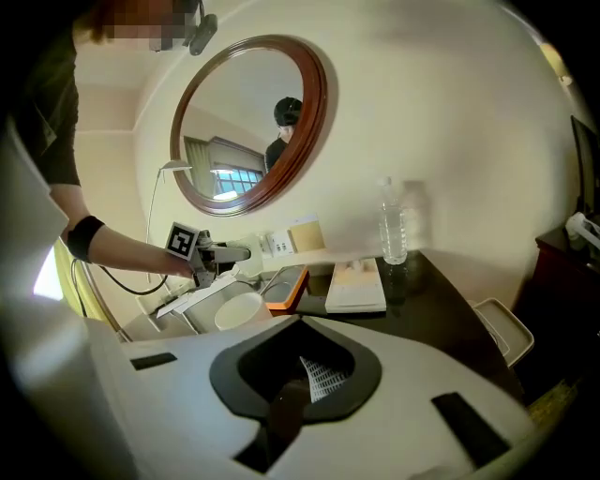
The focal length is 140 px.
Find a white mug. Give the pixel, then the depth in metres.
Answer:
[239,309], 0.213 metres

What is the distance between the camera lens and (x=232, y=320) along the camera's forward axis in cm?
19.3

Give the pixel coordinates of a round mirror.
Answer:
(248, 122)

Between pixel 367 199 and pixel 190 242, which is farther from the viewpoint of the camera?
pixel 367 199

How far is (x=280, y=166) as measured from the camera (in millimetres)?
387

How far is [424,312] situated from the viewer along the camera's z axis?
0.584ft

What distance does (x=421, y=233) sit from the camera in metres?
0.346

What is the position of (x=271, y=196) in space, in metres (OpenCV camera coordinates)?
(-0.099, -0.145, 0.434)

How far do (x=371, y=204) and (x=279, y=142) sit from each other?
0.333 m

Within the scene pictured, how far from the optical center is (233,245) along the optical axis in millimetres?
305

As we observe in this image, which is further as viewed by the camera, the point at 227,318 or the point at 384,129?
the point at 384,129

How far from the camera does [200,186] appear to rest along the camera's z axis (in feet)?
1.750

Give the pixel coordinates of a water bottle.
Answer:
(394,230)

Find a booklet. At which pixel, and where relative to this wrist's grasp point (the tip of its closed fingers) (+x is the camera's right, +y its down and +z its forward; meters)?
(356, 284), offset (0.125, 0.040, 0.186)

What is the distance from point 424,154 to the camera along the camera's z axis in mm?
281

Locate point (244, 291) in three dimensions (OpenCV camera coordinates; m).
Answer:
(-0.194, 0.163, 0.438)

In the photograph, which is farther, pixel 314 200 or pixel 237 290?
pixel 237 290

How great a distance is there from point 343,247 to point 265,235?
0.273 m

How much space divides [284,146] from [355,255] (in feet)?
1.314

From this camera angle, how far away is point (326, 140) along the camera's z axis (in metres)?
0.350

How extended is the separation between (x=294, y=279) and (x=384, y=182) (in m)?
0.336
